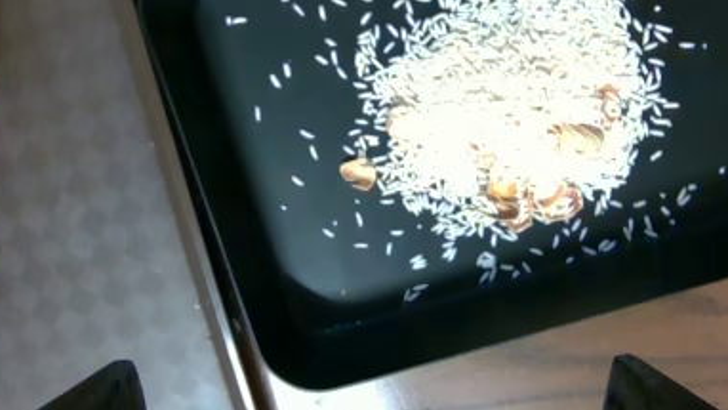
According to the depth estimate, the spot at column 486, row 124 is 27.3 cm from the camera.
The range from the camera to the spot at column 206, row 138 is 26.0 cm.
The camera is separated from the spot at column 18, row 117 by 27.7 cm.
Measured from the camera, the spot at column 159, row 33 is 24.1 cm away.
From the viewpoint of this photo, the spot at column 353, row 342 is 29.0 cm away.
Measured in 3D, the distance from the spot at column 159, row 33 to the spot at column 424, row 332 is 17.0 cm.
